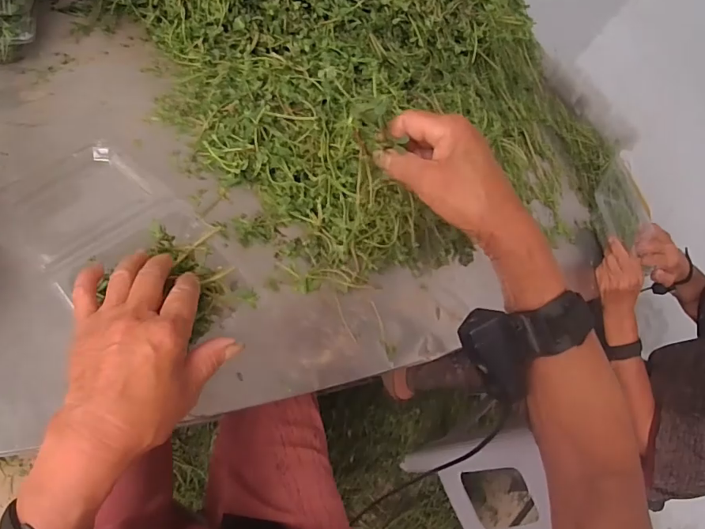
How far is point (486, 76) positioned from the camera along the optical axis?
0.748 meters

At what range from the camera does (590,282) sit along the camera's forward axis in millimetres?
717

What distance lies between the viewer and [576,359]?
1.055 feet

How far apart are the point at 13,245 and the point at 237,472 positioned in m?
0.355

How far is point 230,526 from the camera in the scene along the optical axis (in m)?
0.472

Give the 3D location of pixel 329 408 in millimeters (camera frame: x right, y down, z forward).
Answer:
(-48, 357, 1181)

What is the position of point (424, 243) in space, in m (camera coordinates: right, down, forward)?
(0.082, -0.024, 0.542)

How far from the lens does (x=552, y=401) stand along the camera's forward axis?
1.086 ft

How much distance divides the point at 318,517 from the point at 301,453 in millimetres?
77

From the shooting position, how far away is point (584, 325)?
0.314 m

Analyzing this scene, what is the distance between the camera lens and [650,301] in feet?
5.328

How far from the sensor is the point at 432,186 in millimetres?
327

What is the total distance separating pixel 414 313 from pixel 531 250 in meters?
0.205

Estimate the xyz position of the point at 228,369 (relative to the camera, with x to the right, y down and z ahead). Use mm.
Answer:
(-100, 87, 385)

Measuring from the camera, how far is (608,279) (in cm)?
69.8
